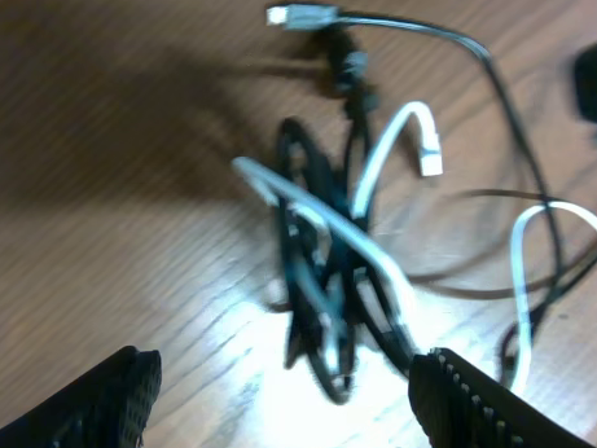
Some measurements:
How far is point 417,58 from me, looking through this camera? In centimeters, please. Tell me briefly. -> Looks like 20.2 cm.
How far is point 146,259 from me, looking through this camera? In centimeters, please. Tell me briefly. -> Looks like 18.6 cm.
How far is point 16,14 from me, looking through this camera? In centimeters, please. Tell me briefly. -> Looks like 16.4 cm.
How far is point 75,289 from me, looking through this camera? In centimeters, please. Tell me briefly. -> Looks like 18.1 cm.
How far is point 33,112 from me, looking through this camera? In centimeters, please. Tell me briefly. -> Looks like 16.9 cm.
